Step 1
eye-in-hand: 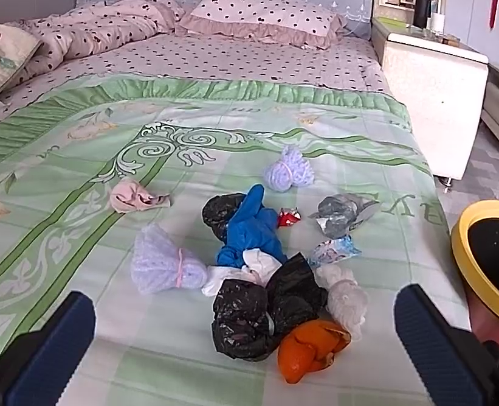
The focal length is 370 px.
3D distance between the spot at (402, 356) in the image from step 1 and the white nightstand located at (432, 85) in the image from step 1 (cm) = 132
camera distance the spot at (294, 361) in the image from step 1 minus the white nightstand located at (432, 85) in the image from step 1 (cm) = -104
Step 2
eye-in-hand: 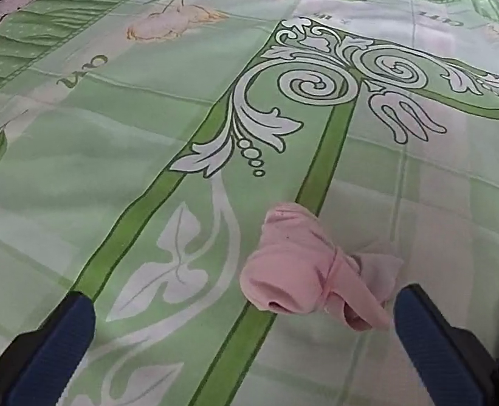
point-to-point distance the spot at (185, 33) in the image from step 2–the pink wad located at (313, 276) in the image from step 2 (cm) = 30
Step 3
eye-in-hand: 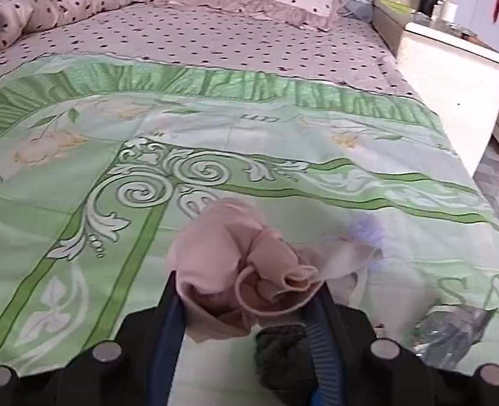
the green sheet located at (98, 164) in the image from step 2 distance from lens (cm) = 24
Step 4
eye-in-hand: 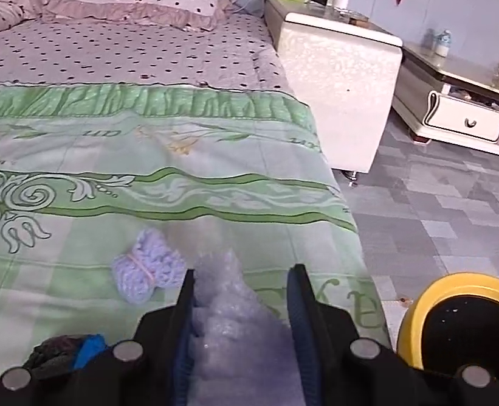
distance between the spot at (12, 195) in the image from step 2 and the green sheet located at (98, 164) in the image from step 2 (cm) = 6
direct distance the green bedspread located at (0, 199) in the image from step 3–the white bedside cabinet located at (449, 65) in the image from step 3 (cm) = 134
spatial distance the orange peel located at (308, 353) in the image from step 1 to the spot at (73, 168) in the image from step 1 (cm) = 50
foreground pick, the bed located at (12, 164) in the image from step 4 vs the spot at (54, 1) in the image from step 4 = bed located at (12, 164) in the image from step 4
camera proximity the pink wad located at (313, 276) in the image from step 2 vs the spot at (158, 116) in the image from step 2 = pink wad located at (313, 276) in the image from step 2
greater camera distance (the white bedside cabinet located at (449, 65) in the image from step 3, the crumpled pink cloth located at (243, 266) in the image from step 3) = white bedside cabinet
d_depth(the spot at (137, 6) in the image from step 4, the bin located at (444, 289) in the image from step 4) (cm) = 101
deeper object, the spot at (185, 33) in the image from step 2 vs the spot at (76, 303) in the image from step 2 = spot at (185, 33) in the image from step 2
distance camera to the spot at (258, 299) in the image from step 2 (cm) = 17
